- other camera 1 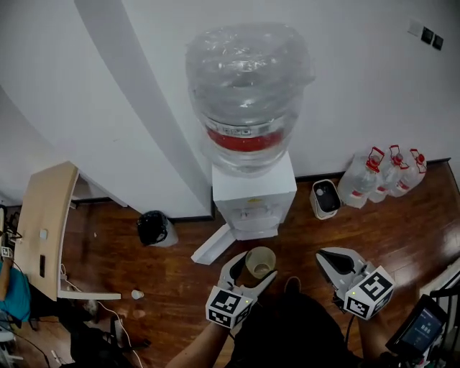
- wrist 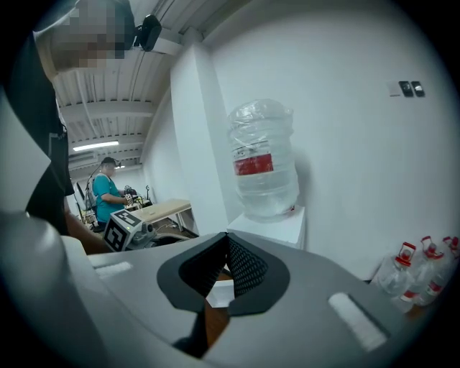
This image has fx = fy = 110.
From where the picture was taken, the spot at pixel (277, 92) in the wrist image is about 582 millimeters away.
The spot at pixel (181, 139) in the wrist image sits 958 millimeters from the camera.
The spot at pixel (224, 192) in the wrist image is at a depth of 729 millimeters.
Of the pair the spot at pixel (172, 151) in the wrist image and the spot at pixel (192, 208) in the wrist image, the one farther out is the spot at pixel (172, 151) in the wrist image.
